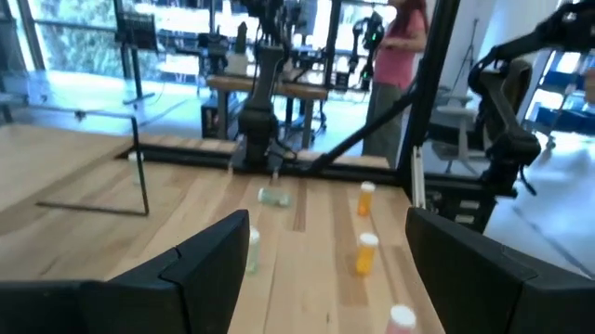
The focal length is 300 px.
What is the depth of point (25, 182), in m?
0.319
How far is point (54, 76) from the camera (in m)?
4.171
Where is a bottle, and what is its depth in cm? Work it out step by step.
Pixel: (366, 190)
Opposite edges: (363, 216), (369, 182)
Apparent size = sqrt((369 - 363)^2 + (216 - 182)^2) = 35 px
Actual size ≈ 7.0 cm
Distance = focal length * actual size / apparent size = 300 * 7.0 / 35 = 60.0 cm
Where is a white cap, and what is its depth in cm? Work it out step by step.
Pixel: (402, 314)
Opposite edges: (390, 317), (416, 317)
Apparent size = 416 - 390 = 26 px
Actual size ≈ 2.7 cm
Distance = focal length * actual size / apparent size = 300 * 2.7 / 26 = 31.2 cm
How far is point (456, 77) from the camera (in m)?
4.585
